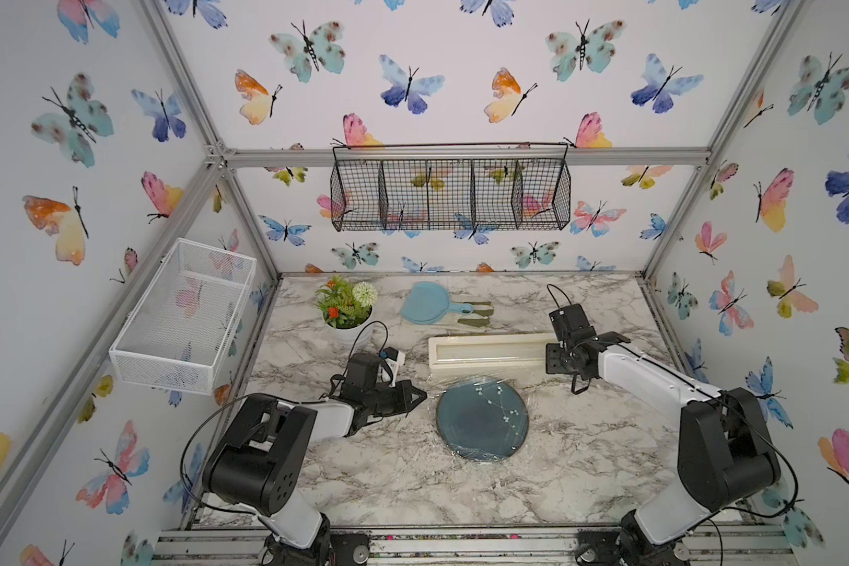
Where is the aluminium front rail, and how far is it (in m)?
(767, 554), 0.762 m
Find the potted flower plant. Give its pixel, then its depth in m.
(347, 309), 0.904 m
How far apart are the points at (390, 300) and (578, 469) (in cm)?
66.5
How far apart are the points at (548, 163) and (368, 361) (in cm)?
62.8
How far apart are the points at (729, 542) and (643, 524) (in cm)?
31.0
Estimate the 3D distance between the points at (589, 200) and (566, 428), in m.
0.612
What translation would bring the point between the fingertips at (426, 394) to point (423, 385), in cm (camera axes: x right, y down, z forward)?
-0.8, -1.0, 6.6
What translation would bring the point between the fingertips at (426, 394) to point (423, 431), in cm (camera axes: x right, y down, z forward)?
-0.4, 8.3, -1.1
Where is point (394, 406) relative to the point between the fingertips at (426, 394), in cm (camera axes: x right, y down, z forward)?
-6.4, 0.6, -9.1
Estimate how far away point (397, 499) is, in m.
0.821
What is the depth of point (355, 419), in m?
0.711
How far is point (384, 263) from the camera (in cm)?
123.7
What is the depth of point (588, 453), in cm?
88.1
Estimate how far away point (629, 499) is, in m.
0.820
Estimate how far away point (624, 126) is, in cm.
91.7
